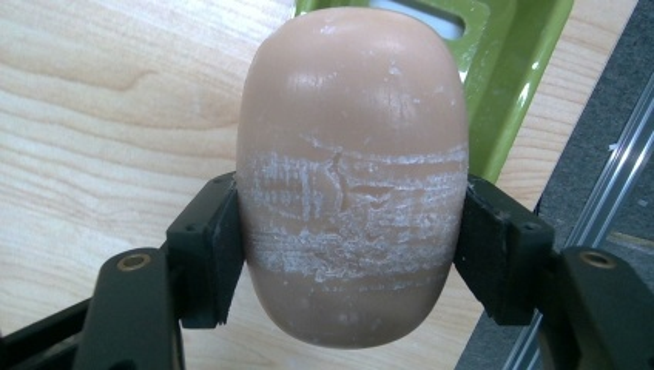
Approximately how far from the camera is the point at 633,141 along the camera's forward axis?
86.5 centimetres

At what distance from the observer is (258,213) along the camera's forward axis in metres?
0.079

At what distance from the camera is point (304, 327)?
82mm

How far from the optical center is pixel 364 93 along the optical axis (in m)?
0.067

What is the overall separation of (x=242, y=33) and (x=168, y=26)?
32 mm

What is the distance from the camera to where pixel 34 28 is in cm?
14.6

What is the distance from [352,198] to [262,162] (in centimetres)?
2.1

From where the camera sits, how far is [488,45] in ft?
0.476

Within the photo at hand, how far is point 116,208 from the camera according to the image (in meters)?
0.165

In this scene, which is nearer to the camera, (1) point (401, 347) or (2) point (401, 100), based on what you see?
(2) point (401, 100)

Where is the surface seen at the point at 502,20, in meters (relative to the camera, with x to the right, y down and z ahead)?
(0.076, -0.071, 0.143)

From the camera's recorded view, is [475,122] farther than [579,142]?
No

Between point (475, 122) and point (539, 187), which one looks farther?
point (539, 187)

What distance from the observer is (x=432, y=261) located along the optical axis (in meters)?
0.081

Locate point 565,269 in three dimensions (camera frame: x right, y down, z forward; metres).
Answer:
(0.045, 0.016, 0.063)

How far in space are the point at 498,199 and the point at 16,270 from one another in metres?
0.226

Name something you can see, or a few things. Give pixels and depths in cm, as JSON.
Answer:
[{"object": "green soap dish", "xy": [523, 70], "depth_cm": 12.3}]

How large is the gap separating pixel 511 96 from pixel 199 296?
122mm
